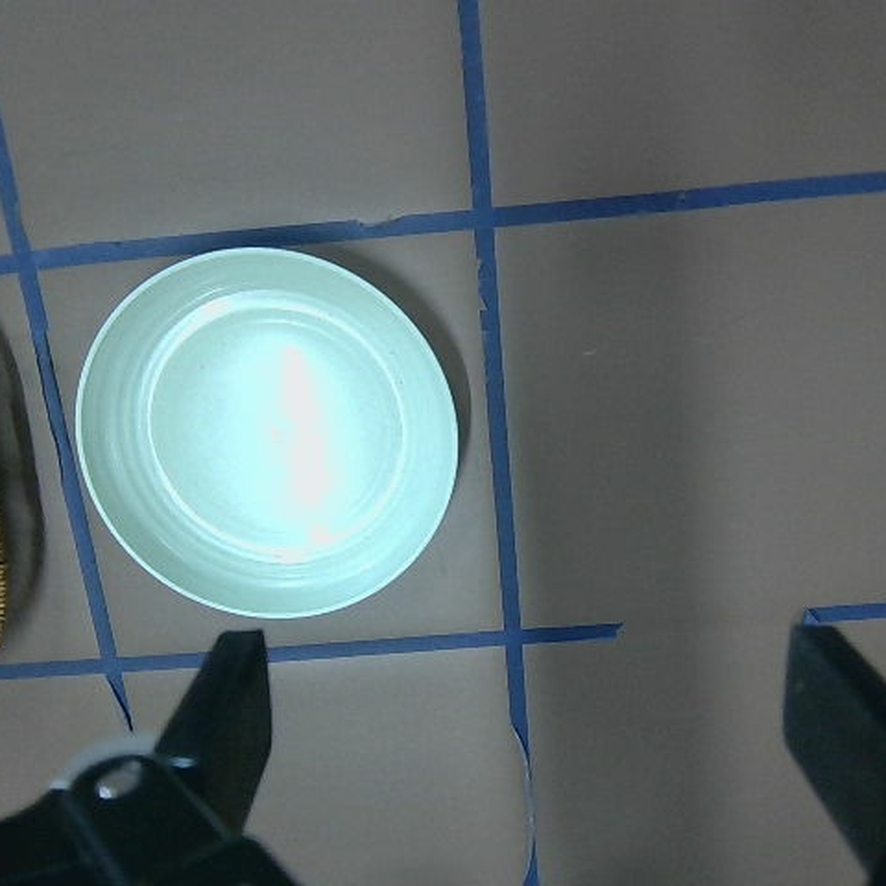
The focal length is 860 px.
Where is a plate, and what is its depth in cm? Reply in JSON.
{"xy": [266, 419], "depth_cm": 46.1}
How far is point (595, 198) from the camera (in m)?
0.43
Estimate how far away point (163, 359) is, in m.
0.45
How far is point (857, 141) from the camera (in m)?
0.42
